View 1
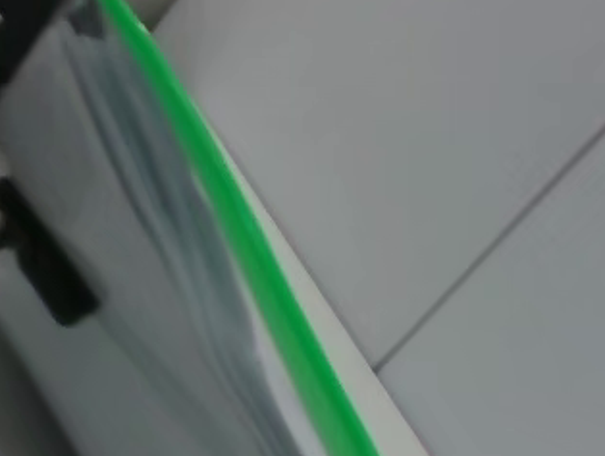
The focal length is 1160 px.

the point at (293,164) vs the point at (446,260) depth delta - 11.6cm
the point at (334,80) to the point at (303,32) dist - 5.9cm
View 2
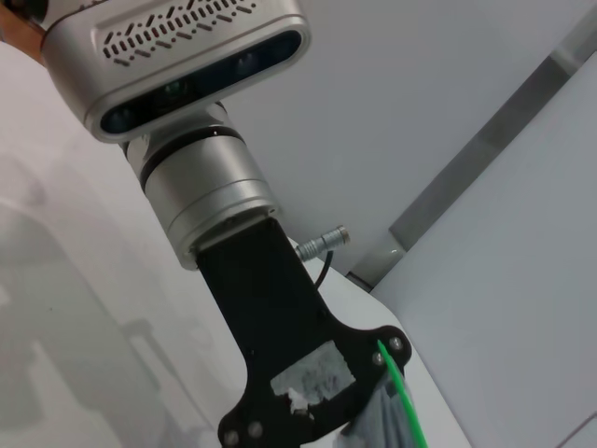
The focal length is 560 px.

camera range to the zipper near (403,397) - 17.7cm
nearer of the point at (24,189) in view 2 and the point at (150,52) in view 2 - The point at (150,52) in view 2
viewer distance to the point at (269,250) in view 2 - 21.8cm
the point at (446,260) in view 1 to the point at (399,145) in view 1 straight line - 8.3cm
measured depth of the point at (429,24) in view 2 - 69.3cm
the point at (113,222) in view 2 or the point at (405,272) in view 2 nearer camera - The point at (113,222) in view 2
